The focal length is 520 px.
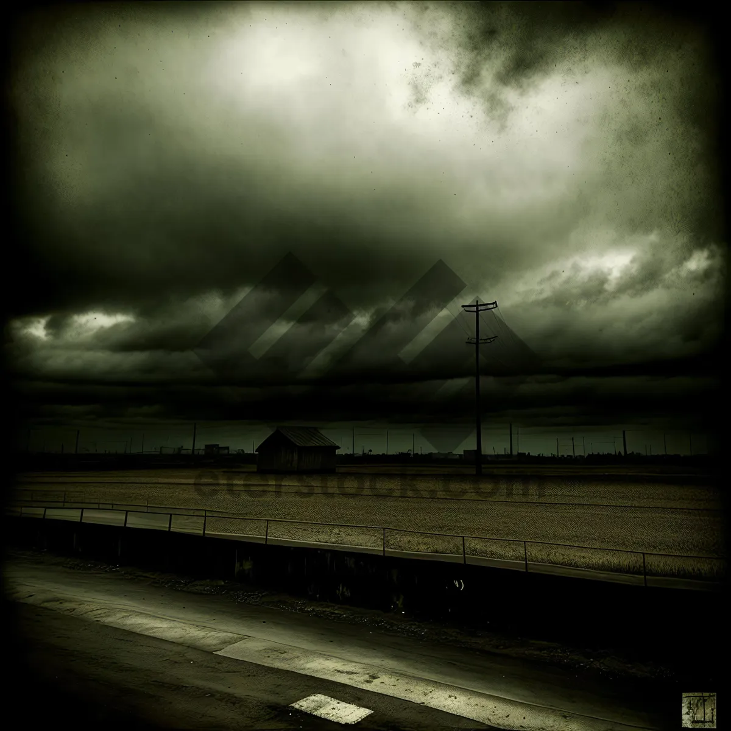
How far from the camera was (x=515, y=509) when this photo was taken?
34.4 metres

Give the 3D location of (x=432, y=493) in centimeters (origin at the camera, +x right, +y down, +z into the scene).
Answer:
(585, 1124, 4550)

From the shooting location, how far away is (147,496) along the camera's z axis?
4372cm

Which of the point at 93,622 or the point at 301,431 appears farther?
the point at 301,431

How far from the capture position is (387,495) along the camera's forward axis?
4475 cm

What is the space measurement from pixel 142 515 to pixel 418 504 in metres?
18.3

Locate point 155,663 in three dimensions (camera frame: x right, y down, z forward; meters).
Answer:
(-3.40, 4.84, 8.42)

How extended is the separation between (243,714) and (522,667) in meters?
4.88

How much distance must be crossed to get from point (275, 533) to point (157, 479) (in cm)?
4859

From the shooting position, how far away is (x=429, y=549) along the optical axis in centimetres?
1995

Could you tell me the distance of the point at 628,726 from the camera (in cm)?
684

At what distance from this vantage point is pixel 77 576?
50.4 ft

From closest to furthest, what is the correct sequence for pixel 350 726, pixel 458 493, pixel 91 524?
pixel 350 726
pixel 91 524
pixel 458 493

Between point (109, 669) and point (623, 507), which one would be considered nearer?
point (109, 669)

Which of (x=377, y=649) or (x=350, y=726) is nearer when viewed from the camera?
(x=350, y=726)

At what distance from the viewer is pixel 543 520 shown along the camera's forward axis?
29.6 metres

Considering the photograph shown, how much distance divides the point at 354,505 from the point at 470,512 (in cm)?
869

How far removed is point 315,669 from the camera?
8430 mm

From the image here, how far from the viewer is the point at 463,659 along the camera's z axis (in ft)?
30.5

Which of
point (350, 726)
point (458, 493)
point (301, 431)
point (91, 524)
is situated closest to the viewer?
point (350, 726)

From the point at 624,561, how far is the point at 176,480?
54834 millimetres

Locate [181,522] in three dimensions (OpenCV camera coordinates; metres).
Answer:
(-10.12, 8.61, 28.50)

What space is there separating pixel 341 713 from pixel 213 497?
37.9 m
